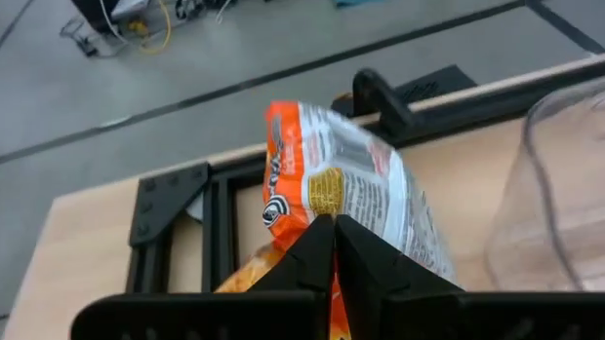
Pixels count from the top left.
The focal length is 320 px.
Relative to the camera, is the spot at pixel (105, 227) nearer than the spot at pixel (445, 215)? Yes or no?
no
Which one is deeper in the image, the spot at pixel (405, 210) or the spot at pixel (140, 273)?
the spot at pixel (140, 273)
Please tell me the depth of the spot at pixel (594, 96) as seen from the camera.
25.3 cm
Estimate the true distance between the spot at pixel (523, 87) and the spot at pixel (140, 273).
33.6 cm
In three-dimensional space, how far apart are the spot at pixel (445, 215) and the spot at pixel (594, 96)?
16.7 cm
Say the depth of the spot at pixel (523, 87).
26.0 cm
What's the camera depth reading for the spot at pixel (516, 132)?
25.6 cm
